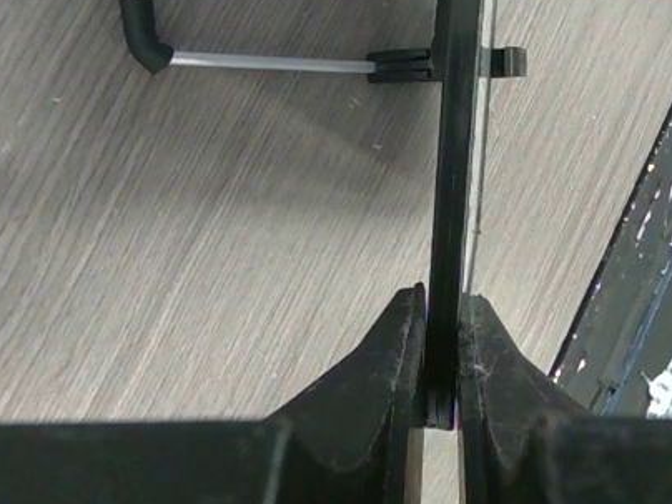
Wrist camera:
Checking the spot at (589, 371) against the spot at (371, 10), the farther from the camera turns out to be the spot at (589, 371).
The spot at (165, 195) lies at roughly 0.278 m from the camera.
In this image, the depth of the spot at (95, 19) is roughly 0.253 m.
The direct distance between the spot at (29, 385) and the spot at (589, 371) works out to 0.307 m.
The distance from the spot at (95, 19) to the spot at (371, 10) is 0.109 m.
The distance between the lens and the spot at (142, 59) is 0.262 m.
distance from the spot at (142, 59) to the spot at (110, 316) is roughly 0.094 m
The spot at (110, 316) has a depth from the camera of 0.279 m.
